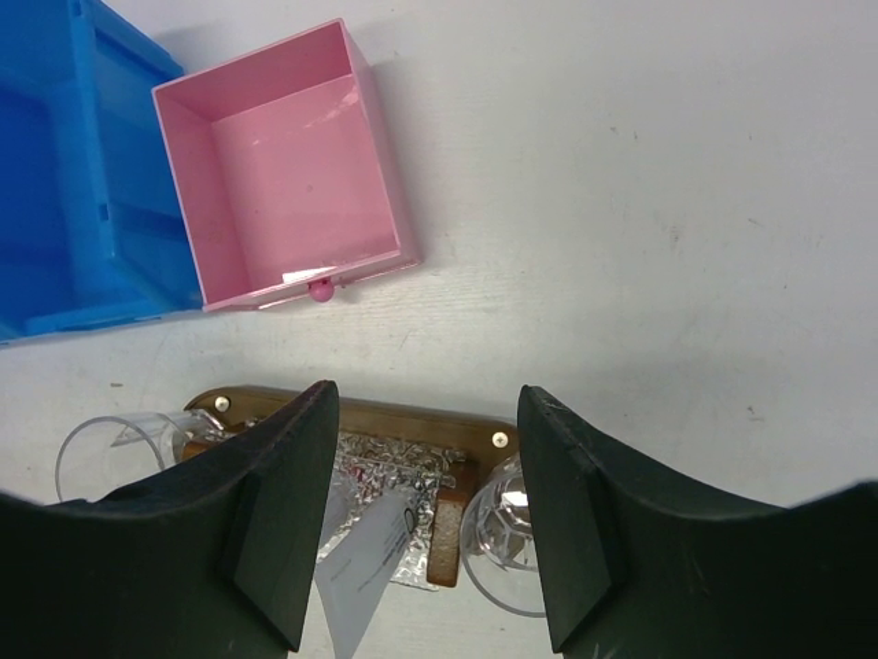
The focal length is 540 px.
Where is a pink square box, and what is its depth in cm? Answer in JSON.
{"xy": [288, 179], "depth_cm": 43.9}
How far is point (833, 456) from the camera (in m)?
0.379
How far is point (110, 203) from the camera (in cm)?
34.8
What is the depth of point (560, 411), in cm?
11.9
